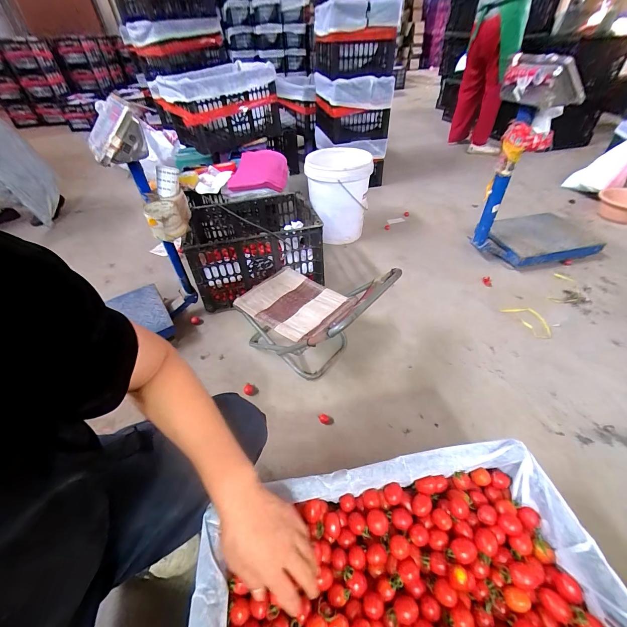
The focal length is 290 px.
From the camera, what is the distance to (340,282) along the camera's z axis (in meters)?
1.218

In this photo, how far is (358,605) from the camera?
38.5cm

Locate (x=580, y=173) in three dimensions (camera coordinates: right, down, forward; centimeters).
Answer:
(156.2, -82.3, 171.6)

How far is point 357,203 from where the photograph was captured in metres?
1.327

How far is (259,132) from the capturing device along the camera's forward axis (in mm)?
1528

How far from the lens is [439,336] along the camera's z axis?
38.61 inches

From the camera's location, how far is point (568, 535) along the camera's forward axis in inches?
15.13

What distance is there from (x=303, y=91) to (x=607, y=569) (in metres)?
2.343

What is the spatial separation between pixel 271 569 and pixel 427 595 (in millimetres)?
227

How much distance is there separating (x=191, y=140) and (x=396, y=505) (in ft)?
5.600

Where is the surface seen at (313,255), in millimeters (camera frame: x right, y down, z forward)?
(1, -219, 1116)

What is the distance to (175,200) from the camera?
2.738 ft

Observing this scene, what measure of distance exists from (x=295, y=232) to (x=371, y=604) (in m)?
0.914

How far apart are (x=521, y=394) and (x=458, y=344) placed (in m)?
0.214

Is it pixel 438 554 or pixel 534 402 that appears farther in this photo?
pixel 534 402

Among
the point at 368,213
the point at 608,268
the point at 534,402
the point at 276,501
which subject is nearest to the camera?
the point at 276,501

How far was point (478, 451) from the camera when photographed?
0.453 meters

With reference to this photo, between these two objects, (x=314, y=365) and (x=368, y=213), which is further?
(x=368, y=213)

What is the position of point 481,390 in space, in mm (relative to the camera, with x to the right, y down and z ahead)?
(477, 217, 830)

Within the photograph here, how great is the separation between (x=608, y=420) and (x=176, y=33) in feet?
9.855

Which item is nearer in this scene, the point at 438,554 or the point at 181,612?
the point at 438,554

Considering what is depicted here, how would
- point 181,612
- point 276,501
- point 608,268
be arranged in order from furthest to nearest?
point 608,268, point 181,612, point 276,501

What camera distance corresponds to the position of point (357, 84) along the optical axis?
146.8cm
